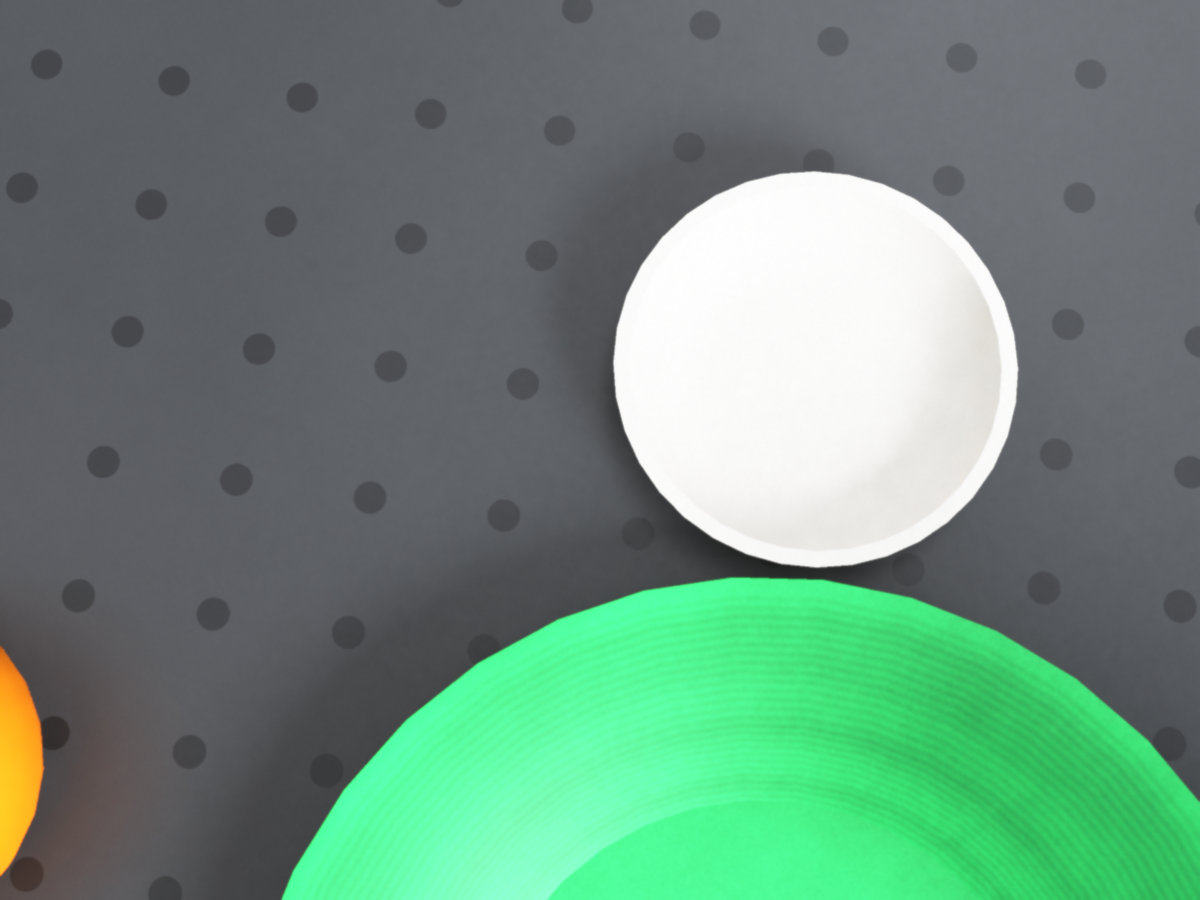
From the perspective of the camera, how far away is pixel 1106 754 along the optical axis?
0.307 m

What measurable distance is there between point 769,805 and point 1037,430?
94 mm

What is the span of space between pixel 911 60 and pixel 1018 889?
6.74 inches

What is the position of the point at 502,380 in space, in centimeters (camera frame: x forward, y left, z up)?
(33.5, 2.0, 1.4)

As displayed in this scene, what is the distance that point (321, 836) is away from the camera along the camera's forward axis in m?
0.303

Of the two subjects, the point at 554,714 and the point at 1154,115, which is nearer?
the point at 554,714

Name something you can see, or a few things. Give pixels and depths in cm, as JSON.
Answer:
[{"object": "bowl", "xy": [815, 369], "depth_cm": 33.2}]

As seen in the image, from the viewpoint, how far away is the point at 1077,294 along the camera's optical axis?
1.110 feet

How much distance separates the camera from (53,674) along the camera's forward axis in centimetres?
32.6

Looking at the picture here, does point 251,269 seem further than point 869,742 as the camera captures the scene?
Yes

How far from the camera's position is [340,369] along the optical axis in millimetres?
336

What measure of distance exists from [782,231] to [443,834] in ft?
0.450

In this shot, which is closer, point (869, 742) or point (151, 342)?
point (869, 742)

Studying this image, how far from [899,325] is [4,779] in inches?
7.52

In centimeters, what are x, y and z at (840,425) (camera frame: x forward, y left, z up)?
(33.0, -4.9, 0.5)

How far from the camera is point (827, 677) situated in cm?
31.3

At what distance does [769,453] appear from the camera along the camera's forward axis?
329mm

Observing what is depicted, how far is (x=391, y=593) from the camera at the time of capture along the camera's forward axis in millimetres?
328
